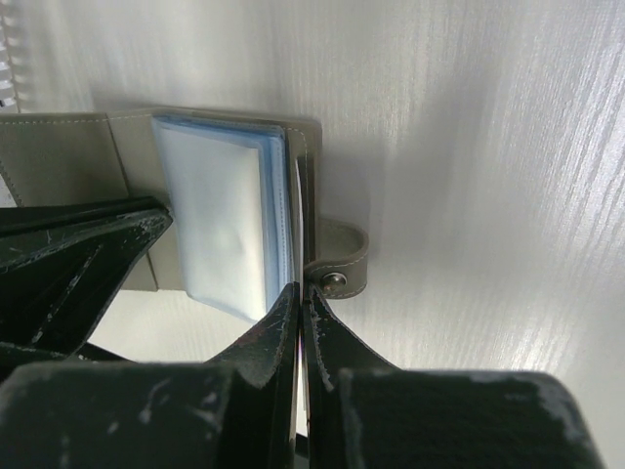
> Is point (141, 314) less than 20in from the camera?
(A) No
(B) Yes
B
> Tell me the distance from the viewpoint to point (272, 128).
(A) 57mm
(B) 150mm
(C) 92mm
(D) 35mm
B
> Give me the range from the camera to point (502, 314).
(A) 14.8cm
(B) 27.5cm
A
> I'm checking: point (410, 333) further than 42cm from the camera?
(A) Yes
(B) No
B
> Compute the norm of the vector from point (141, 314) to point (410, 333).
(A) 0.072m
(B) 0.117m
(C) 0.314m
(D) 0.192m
D
